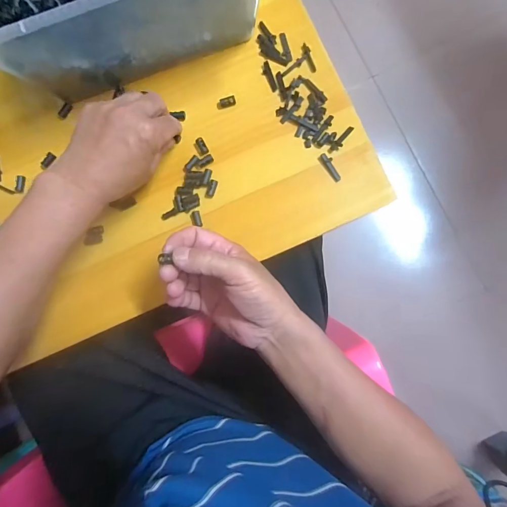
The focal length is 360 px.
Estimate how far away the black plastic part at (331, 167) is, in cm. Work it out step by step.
Edges: (321, 154), (339, 180)
Actual size ≈ 3.7 cm
Size in pixels = √((339 − 321)² + (180 − 154)²) = 32 px
Depth = focal length × actual size ÷ size in pixels = 360 × 3.7 ÷ 32 = 41.6 cm
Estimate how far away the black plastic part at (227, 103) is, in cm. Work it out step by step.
Edges: (216, 106), (235, 99)
Actual size ≈ 2.3 cm
Size in pixels = √((235 − 216)² + (106 − 99)²) = 20 px
Depth = focal length × actual size ÷ size in pixels = 360 × 2.3 ÷ 20 = 41.4 cm
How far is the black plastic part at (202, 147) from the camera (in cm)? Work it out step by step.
Edges: (197, 138), (205, 155)
Actual size ≈ 2.2 cm
Size in pixels = √((205 − 197)² + (155 − 138)²) = 19 px
Depth = focal length × actual size ÷ size in pixels = 360 × 2.2 ÷ 19 = 41.7 cm
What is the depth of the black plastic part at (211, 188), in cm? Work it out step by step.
Edges: (214, 179), (208, 198)
Actual size ≈ 2.2 cm
Size in pixels = √((214 − 208)² + (198 − 179)²) = 20 px
Depth = focal length × actual size ÷ size in pixels = 360 × 2.2 ÷ 20 = 39.6 cm
